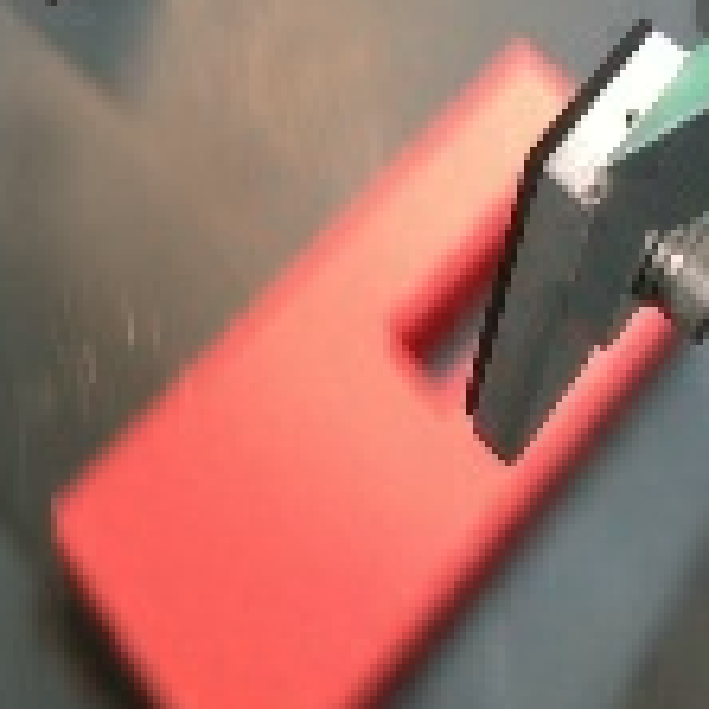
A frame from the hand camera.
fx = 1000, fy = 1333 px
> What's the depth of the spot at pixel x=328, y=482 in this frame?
approximately 21 cm
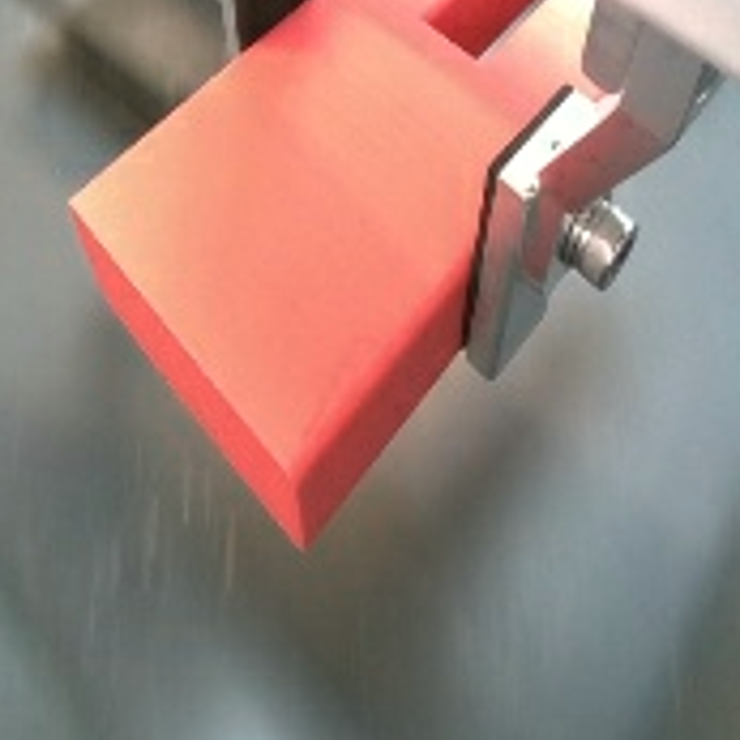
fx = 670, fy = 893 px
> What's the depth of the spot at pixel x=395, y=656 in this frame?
approximately 18 cm
